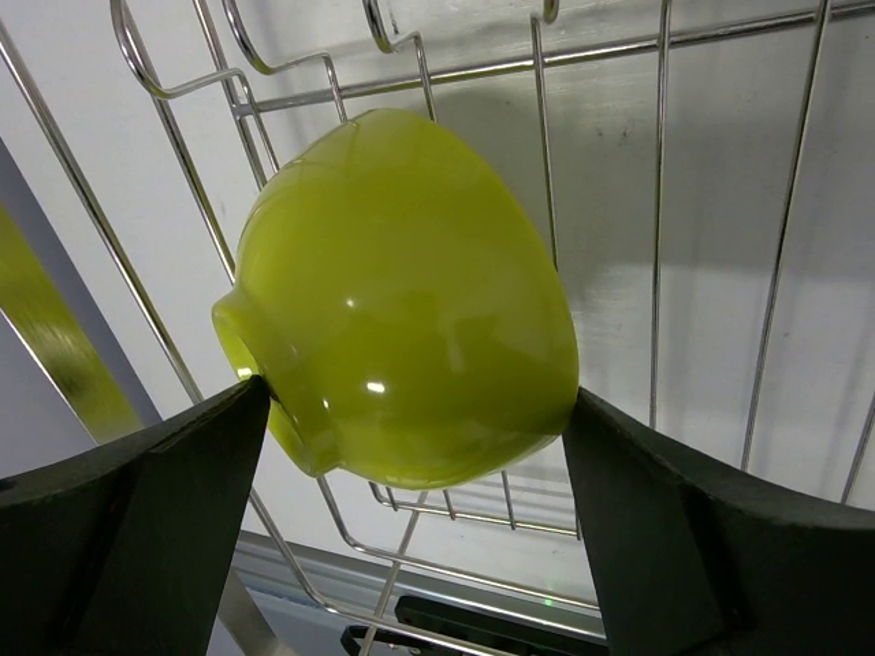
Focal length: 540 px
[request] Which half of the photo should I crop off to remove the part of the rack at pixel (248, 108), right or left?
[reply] left
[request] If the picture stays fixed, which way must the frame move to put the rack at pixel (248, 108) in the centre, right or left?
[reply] left
